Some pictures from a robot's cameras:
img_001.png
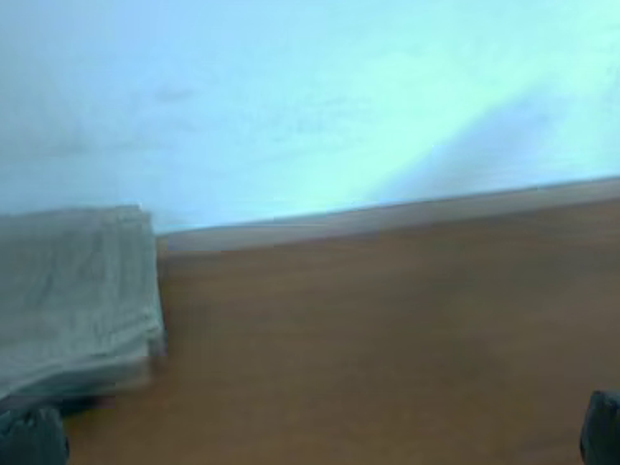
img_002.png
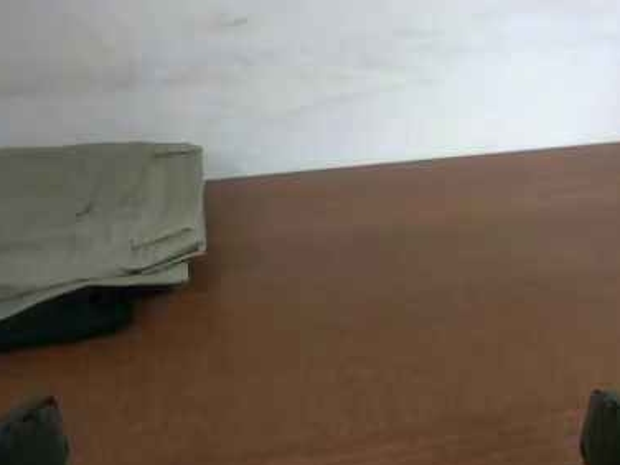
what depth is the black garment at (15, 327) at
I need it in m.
0.393 meters

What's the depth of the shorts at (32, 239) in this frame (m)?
0.425 meters

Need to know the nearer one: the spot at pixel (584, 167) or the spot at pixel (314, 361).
the spot at pixel (314, 361)

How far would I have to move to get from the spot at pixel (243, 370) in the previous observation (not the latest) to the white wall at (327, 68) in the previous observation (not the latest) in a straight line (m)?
0.339 meters

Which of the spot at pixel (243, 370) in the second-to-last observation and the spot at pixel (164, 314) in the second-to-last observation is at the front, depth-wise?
the spot at pixel (243, 370) in the second-to-last observation

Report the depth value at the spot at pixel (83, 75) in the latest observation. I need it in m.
0.570 meters

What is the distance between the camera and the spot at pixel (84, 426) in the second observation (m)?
0.325 meters

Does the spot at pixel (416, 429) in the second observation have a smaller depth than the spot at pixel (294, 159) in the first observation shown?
yes

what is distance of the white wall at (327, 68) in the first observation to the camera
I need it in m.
0.601 meters

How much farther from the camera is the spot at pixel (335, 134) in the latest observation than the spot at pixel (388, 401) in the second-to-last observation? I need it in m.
0.174 meters

